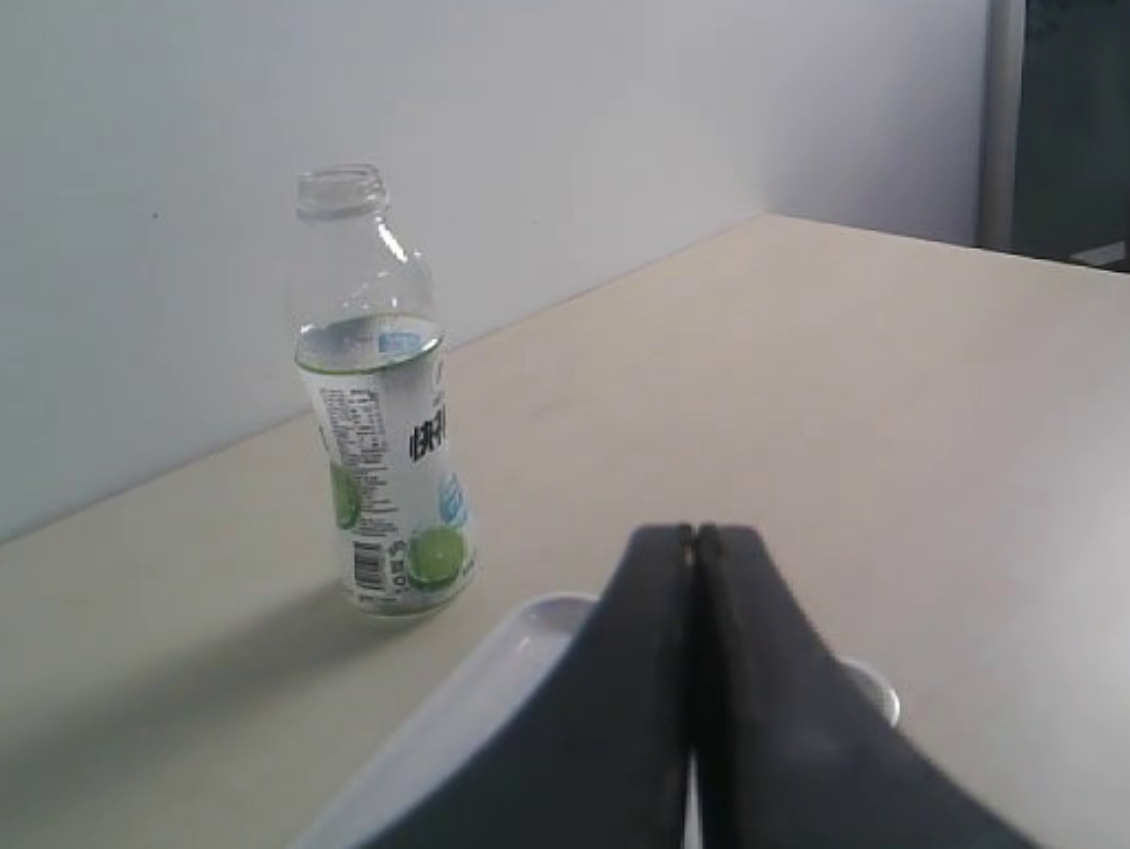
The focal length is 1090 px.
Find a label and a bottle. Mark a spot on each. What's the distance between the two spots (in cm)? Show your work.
Label: pixel (399, 504), depth ≈ 53.3 cm
Bottle: pixel (360, 289), depth ≈ 49.5 cm
Offset in the image plane ≈ 10.4 cm
Depth offset = 53.3 - 49.5 = 3.8 cm
Total distance = √(offset in the image plane² + depth offset²) = √(10.4² + 3.8²) = 11.1 cm
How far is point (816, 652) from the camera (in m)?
0.09
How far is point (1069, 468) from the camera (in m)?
0.66
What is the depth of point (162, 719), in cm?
49.4
